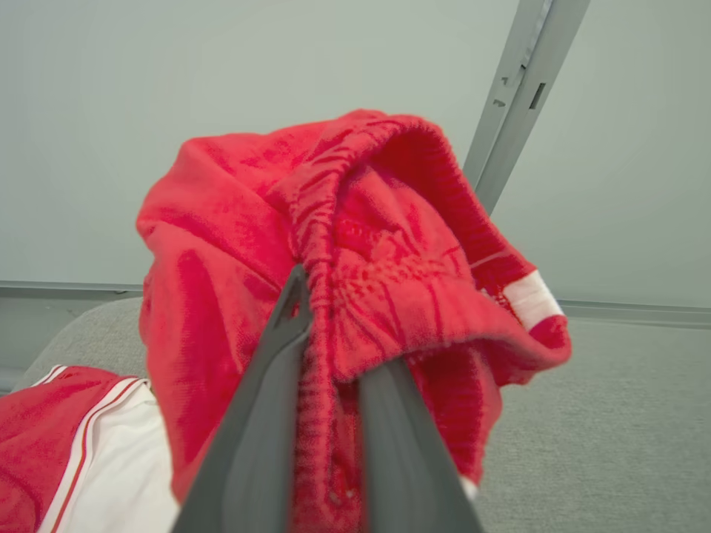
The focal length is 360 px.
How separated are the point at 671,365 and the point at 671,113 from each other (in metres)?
0.36

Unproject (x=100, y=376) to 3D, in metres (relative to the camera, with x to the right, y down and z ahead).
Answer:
(-0.196, 0.085, 0.258)

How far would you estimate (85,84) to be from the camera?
43.9 centimetres

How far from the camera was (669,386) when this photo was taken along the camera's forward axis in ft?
1.11

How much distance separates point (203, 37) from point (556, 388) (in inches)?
20.78

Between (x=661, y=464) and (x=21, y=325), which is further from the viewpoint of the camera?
(x=21, y=325)

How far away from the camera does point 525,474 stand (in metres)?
0.26

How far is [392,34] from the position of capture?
42.3 centimetres

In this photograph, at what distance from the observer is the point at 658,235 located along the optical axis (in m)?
0.66

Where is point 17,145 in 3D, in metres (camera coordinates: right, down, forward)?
(-0.533, -0.192, 0.494)

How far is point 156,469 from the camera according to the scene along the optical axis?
0.22 m

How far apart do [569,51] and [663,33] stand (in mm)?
105

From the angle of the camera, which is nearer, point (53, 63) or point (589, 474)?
point (589, 474)

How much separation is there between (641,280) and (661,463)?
0.57 metres

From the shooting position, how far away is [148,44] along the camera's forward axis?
1.347 feet

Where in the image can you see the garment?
(256, 221)

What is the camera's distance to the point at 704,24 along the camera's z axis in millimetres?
426

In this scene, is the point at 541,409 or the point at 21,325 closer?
the point at 541,409
